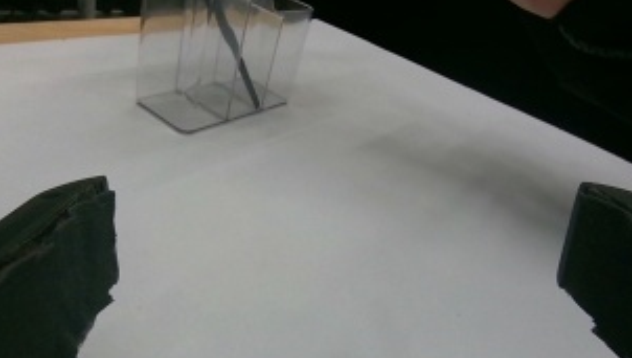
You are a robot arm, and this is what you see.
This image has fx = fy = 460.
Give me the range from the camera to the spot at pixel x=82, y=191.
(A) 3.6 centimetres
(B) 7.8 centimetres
B
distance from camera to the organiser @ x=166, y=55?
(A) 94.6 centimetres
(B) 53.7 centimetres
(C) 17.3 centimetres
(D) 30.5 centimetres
D
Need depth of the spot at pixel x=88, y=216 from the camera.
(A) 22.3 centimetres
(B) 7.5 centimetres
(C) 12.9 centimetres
B
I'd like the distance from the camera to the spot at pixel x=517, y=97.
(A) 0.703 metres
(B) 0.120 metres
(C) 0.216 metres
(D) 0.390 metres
A
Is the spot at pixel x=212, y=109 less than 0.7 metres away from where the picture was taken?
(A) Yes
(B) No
A
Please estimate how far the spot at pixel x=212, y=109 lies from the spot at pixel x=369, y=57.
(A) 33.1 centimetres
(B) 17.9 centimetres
A
